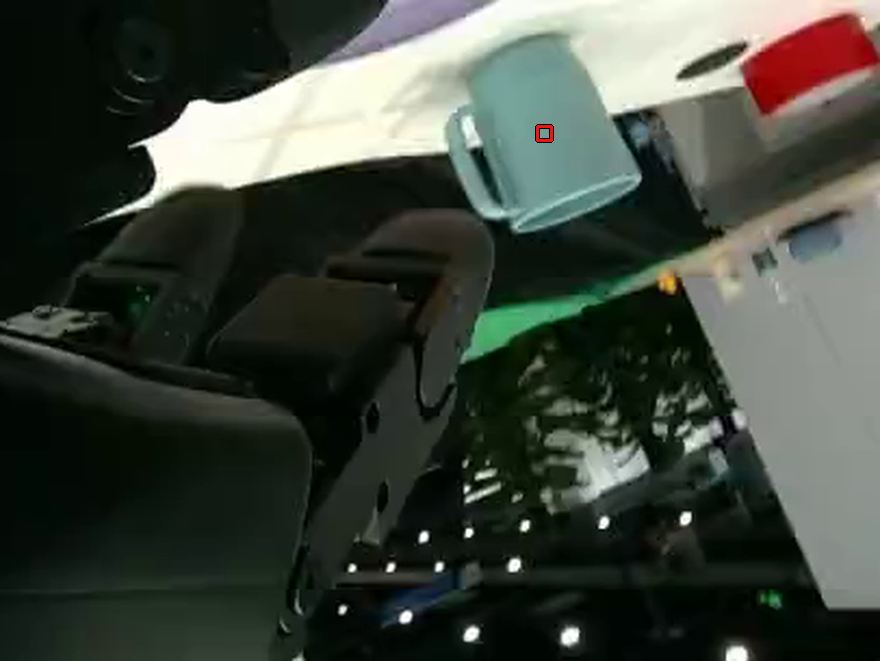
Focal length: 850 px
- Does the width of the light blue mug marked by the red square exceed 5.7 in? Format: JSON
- {"answer": false}
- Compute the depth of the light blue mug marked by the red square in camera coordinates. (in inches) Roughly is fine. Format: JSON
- {"answer_in": 18}
